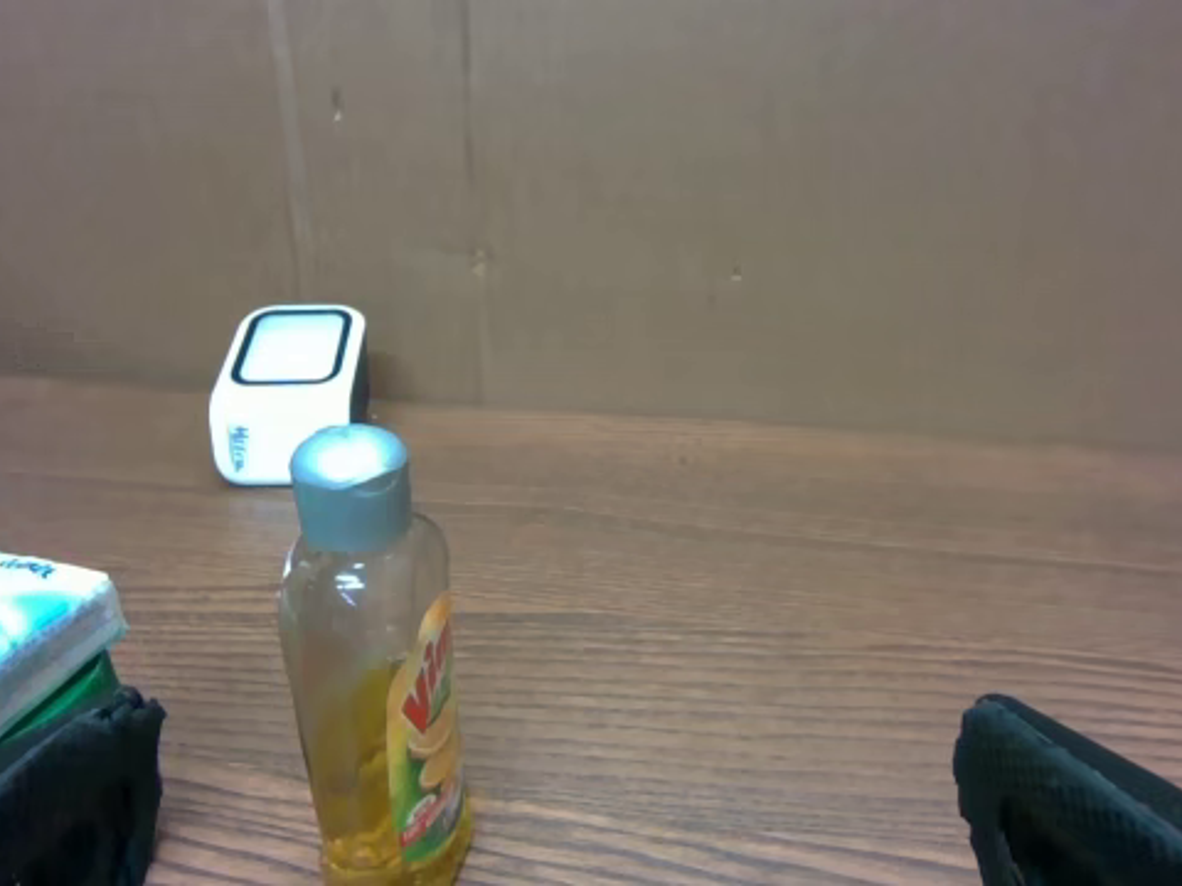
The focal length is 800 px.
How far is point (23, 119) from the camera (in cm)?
61.9
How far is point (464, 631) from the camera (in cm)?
39.4
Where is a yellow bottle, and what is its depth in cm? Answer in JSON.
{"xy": [363, 601], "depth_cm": 21.5}
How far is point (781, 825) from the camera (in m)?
0.293
